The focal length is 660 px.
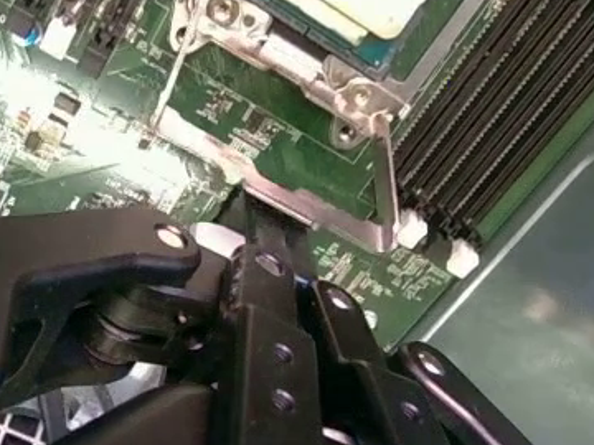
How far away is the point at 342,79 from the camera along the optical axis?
192 millimetres

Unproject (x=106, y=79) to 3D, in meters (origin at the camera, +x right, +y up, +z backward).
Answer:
(-0.055, 0.042, -0.188)

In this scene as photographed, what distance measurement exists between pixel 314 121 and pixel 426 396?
114 mm

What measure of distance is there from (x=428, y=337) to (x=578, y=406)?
68 mm

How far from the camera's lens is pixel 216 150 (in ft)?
0.653

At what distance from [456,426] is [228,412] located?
0.050 m

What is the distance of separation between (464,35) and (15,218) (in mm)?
144

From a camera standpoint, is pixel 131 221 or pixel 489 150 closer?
pixel 131 221

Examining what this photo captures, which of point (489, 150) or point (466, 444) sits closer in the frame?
point (466, 444)

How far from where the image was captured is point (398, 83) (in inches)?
7.67

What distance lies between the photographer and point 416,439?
89 mm

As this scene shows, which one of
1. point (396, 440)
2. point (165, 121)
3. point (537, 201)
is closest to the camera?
point (396, 440)

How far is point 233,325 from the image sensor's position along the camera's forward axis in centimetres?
9.8

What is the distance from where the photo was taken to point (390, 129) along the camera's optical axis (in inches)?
8.02

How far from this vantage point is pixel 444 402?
0.369 ft

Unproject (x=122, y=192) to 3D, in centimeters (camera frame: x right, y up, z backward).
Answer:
(-5.5, 1.0, -20.4)

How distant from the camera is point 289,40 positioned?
0.604 feet

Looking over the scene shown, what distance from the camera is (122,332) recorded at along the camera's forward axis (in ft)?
0.341

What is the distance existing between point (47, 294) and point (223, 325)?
0.095ft

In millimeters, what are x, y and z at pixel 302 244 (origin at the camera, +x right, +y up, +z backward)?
(1, -5, -147)

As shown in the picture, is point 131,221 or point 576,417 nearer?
point 131,221

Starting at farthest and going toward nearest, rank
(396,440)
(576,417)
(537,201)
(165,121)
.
(537,201) → (165,121) → (576,417) → (396,440)

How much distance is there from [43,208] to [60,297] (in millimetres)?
124
